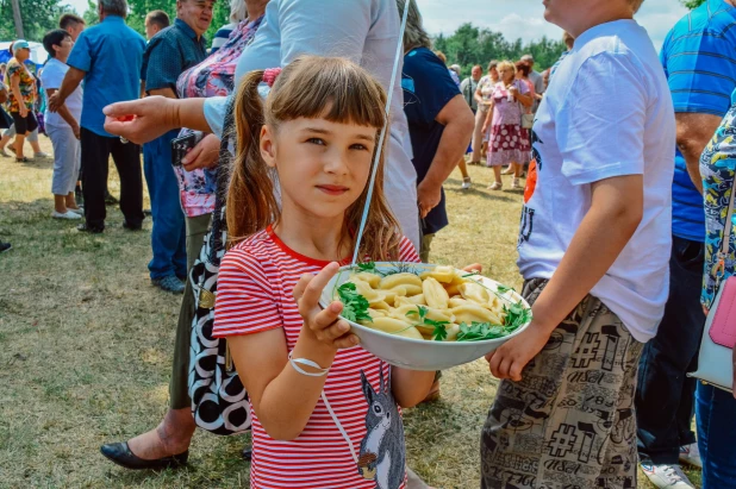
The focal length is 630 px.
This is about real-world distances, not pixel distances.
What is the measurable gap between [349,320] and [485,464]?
982mm

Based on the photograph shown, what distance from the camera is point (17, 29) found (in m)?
23.4

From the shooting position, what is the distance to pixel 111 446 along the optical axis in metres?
2.48

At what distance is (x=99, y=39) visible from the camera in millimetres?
5621

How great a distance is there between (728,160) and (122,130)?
172cm

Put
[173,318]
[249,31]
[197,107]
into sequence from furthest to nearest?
[173,318], [249,31], [197,107]

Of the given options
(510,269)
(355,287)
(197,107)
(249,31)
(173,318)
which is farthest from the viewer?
(510,269)

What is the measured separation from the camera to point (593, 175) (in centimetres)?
142

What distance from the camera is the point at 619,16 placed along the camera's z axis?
1.55m

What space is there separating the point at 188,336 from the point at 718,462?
181 cm

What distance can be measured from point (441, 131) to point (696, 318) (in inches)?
53.4

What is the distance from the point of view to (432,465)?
2.75 m

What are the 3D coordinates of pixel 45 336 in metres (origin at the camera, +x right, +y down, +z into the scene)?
(-1.99, 0.57, 3.89)

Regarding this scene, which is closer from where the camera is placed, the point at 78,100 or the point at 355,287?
the point at 355,287

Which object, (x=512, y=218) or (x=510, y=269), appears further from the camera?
(x=512, y=218)

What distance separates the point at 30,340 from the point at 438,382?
8.11 ft

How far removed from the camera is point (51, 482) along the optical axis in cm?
252

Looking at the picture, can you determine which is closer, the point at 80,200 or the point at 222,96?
the point at 222,96

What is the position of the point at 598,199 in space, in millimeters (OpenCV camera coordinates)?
(525, -103, 1434)

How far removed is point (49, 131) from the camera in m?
6.56

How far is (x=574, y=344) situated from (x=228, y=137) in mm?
1070

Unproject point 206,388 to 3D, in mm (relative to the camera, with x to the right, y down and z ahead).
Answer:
(-460, 411, 1794)

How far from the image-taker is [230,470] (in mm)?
2619
